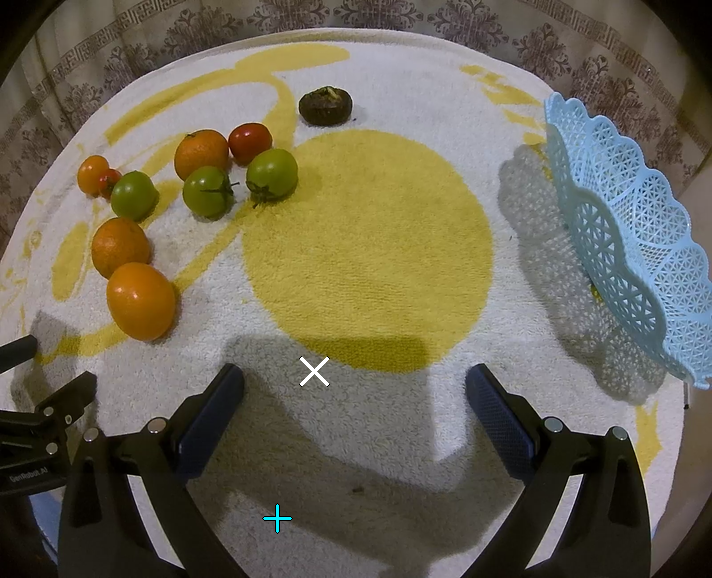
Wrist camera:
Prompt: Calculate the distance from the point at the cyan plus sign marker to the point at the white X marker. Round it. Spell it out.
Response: Seven centimetres.

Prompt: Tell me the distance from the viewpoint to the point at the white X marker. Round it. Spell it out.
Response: Eleven centimetres.

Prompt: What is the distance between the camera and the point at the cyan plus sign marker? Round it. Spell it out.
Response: Eight centimetres.

